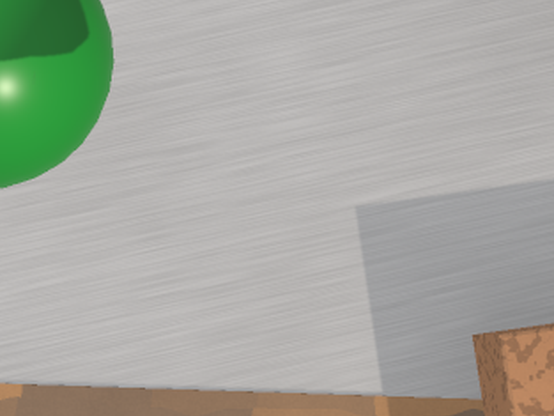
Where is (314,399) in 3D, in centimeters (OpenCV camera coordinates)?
(1.0, 5.2, 27.3)

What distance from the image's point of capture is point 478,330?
277 mm

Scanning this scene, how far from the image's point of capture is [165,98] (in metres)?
0.285

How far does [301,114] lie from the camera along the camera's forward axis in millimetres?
284

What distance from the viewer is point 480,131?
284 mm

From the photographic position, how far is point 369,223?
28.0 centimetres

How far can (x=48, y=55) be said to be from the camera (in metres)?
0.228

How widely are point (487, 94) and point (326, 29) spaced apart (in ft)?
0.161

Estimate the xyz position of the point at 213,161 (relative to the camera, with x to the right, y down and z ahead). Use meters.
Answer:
(-0.018, -0.013, 0.282)

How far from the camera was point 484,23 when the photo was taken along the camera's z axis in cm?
28.8

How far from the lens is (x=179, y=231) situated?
0.280 meters

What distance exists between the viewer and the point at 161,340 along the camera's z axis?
27.6 cm

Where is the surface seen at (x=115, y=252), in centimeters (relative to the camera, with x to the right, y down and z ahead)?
(-4.4, 1.2, 27.9)
